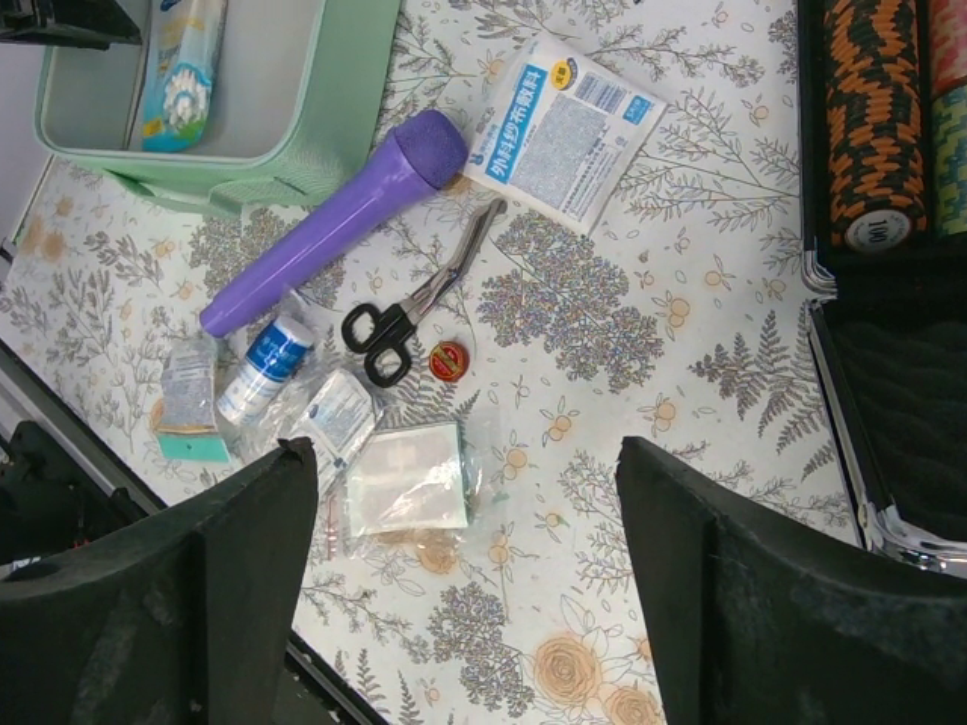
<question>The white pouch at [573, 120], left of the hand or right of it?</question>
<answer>right</answer>
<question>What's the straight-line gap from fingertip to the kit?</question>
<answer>about 12.0 inches</answer>
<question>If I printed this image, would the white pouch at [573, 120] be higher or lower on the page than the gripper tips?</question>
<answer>higher</answer>
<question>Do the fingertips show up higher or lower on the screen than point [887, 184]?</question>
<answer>lower</answer>
